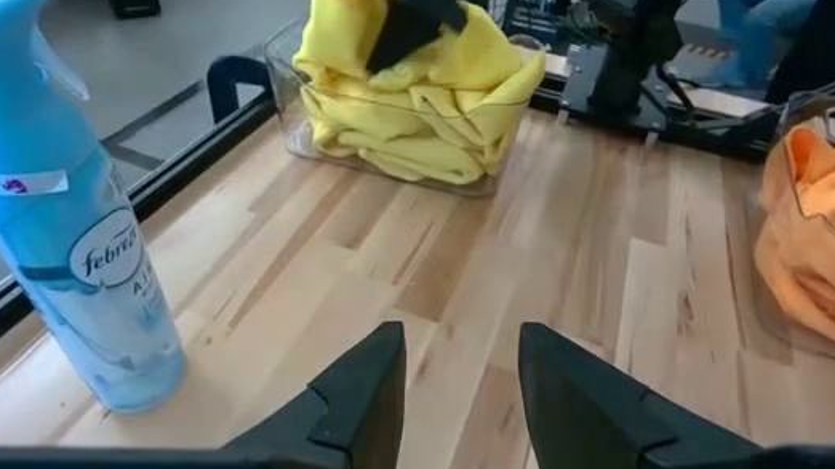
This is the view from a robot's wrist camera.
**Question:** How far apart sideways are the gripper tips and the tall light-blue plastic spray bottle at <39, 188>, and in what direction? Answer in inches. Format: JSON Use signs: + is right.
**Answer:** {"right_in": -6.5}

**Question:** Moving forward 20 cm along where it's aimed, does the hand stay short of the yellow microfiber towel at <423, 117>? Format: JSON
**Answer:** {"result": true}

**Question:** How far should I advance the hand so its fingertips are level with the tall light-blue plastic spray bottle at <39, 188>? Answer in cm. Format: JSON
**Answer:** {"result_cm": 10.9}

